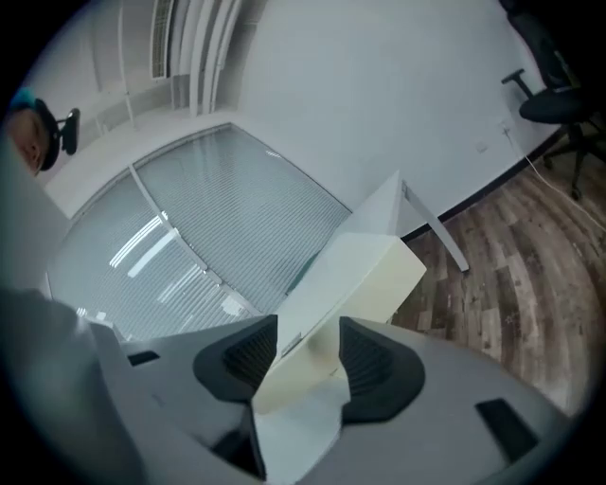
- Tell me the distance from the camera to the surface at (251, 278). Give it in centimeters. Format: JSON
- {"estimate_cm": 73}
- How far are the surface at (329, 133) and the surface at (219, 261) from each other in centimeters? Format: JSON
- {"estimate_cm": 120}
- Which lies at the greater depth: the surface at (273, 241) or the surface at (321, 197)? Format: JSON
- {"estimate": "surface at (321, 197)"}
- Say which is more distant from the camera: the surface at (329, 133) or the surface at (184, 296). Format: JSON
- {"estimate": "surface at (329, 133)"}
- How much distance separates the camera from the surface at (219, 261) in centimeters? Format: JSON
- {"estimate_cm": 70}
- Work out how far the surface at (327, 185) is from the camera's viewpoint. Give it in centimeters. Format: JSON
- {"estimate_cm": 123}
- How far is it from the surface at (251, 278) over to the surface at (321, 197) in centimeters? Format: JSON
- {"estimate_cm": 85}
- Length of the straight line joining the surface at (327, 185) and the surface at (184, 296) in centimeters? Format: JSON
- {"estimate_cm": 131}
